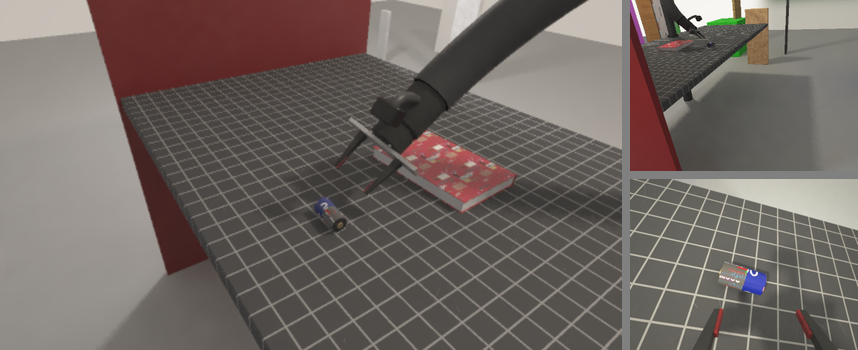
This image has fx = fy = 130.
From where the picture was taken, the battery at (x=742, y=278) is about 135 millimetres away.
From where the picture was taken, pixel (x=825, y=181) is about 1779 millimetres away.
From where the picture was taken, pixel (x=706, y=214) is about 202 millimetres away.
From where the picture was taken, pixel (x=821, y=302) is about 169 millimetres away.
From where the picture was taken, pixel (x=818, y=314) is about 161 millimetres away.
